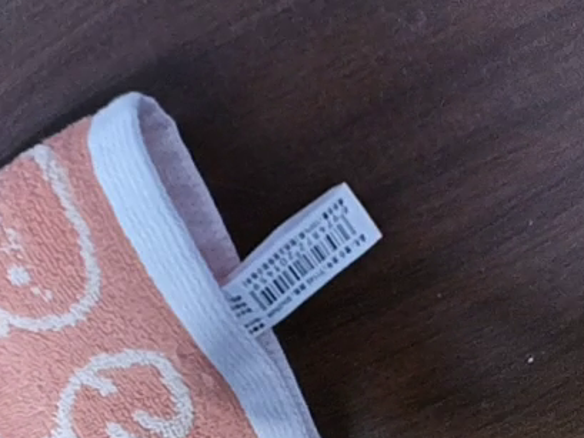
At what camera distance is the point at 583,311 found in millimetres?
102

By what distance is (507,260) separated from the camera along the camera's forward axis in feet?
0.34

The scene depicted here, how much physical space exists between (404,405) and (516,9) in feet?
0.33

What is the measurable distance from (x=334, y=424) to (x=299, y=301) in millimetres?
36

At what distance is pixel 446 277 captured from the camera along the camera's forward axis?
0.11 m

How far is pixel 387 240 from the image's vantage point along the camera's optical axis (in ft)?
0.36

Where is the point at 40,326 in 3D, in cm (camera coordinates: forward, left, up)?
(10.9, 6.3, -2.7)

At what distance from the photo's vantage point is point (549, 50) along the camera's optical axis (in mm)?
101

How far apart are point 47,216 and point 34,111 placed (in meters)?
0.04

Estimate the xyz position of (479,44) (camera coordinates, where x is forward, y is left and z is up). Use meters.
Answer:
(0.104, -0.045, 0.041)

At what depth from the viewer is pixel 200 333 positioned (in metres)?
0.10

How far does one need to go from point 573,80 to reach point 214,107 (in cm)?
8.8

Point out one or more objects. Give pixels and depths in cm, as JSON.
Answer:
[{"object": "orange towel", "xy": [12, 357], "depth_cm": 11.7}]

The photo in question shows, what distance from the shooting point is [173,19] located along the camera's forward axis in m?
0.12

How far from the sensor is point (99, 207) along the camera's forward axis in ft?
0.32
